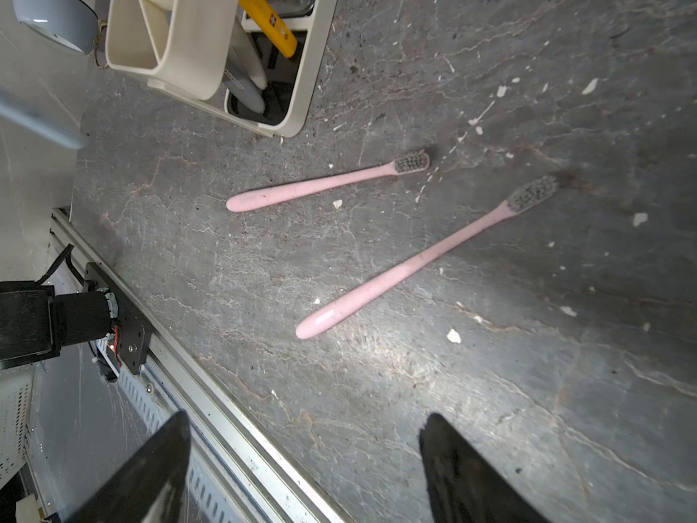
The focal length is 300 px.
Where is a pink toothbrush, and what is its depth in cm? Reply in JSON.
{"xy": [540, 189], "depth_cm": 15.1}
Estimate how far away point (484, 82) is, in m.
0.170
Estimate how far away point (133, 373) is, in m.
0.393
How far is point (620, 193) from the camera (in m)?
0.140
